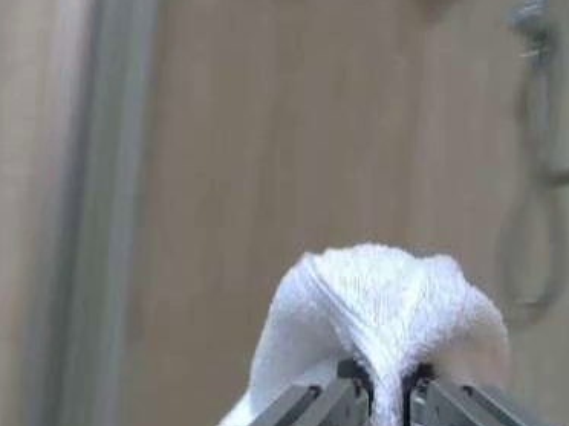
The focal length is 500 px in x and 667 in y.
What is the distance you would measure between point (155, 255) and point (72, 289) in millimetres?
146

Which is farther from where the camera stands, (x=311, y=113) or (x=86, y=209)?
(x=311, y=113)

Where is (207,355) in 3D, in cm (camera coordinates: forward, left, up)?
(103.5, 15.0, -21.6)

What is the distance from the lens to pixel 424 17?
126.0 centimetres

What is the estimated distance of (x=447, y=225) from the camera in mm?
1151

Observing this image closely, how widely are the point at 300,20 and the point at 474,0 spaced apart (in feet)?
1.426

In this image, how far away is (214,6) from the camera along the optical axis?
102.1cm

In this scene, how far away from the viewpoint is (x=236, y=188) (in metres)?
1.051

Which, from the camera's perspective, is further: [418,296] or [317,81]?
[317,81]

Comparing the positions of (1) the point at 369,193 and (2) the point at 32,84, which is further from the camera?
(1) the point at 369,193

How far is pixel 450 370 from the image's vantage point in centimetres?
19.9

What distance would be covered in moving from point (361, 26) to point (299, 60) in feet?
0.615

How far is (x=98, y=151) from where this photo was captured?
928 mm

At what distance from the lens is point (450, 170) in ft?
3.809

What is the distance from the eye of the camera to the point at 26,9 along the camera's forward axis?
3.009 ft

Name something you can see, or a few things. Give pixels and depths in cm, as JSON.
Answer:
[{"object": "towel", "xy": [377, 310], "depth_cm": 21.8}]

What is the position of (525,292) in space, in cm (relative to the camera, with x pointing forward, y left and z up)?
(94.4, -49.0, -12.2)

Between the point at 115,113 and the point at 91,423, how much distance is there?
0.416 metres
